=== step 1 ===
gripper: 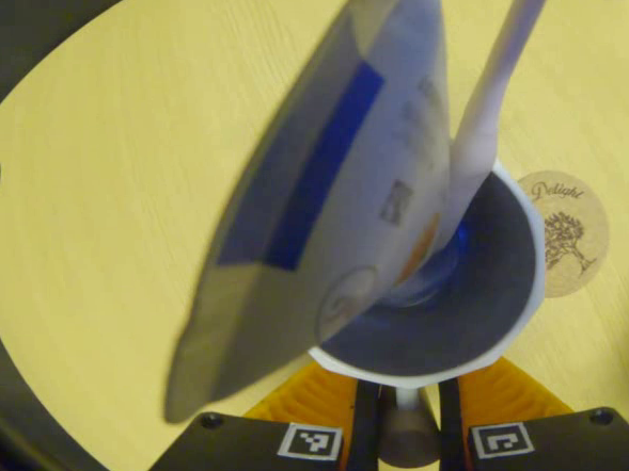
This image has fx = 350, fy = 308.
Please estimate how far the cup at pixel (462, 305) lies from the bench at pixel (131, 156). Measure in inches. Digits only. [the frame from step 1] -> 10.6
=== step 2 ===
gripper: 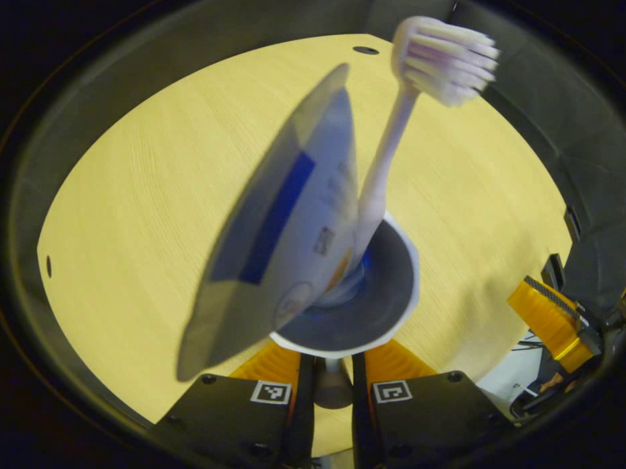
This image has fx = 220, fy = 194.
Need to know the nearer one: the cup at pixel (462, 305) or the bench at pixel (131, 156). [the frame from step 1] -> cup
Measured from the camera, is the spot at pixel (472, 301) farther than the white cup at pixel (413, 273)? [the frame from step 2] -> yes
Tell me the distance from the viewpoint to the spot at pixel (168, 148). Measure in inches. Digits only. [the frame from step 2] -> 9.9
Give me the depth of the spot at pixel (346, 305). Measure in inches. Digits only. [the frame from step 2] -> 5.5
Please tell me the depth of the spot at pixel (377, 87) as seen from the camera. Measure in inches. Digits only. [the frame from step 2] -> 10.8
